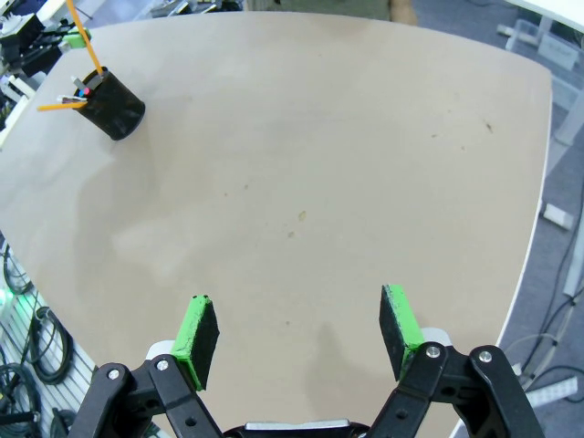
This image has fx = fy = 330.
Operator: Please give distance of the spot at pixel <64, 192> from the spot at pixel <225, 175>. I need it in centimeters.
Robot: The distance is about 33.9 centimetres.
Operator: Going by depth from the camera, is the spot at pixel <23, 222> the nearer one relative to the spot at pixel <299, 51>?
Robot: No
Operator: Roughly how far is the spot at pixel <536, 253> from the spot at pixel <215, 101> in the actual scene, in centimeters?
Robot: ~115.8 centimetres
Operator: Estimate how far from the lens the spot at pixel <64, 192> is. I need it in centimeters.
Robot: Roughly 48.4 centimetres from the viewpoint.
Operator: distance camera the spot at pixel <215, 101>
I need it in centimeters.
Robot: About 43.2 centimetres.
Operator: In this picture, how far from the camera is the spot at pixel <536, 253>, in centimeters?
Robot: It's about 96.9 centimetres away.
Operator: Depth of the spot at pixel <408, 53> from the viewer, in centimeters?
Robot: Depth: 36.7 centimetres.
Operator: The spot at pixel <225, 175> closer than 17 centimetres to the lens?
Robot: No
